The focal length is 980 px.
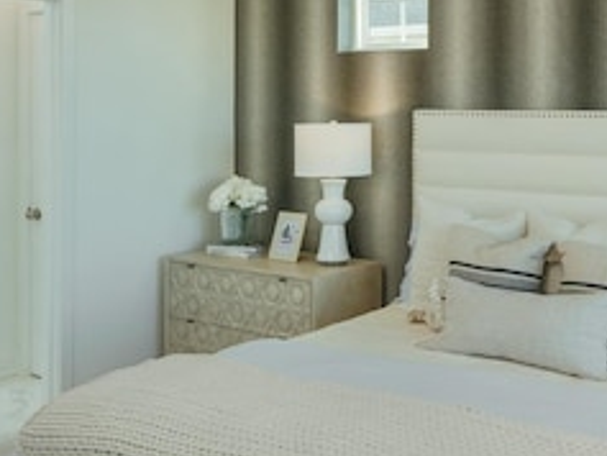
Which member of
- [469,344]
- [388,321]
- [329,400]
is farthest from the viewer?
[388,321]

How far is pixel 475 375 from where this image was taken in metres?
2.86

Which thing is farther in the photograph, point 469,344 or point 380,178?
point 380,178

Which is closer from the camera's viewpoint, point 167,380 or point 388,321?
point 167,380

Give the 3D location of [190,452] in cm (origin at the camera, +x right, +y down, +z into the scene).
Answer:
(-25, 52, 231)

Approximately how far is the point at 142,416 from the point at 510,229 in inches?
73.0

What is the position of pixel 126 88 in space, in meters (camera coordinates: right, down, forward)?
(-0.81, -0.65, 4.88)

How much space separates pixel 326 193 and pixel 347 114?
467 mm

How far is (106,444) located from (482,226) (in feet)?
6.12

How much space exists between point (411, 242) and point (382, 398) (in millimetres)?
1884

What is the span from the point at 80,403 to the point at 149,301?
2.38 m

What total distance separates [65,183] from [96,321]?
67 cm

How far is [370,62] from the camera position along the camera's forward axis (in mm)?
4744

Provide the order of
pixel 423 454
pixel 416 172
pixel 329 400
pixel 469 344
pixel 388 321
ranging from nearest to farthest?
pixel 423 454 < pixel 329 400 < pixel 469 344 < pixel 388 321 < pixel 416 172

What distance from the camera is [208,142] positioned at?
5.27 metres

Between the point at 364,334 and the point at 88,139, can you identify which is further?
the point at 88,139

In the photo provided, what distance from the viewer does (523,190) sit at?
4.10 m

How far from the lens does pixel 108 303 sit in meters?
4.88

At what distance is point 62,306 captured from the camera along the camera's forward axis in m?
4.71

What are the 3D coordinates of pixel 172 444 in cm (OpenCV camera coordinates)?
(-30, 51, 236)

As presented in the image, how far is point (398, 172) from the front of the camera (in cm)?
464

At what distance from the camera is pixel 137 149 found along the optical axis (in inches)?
195

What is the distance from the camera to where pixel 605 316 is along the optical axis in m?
2.94
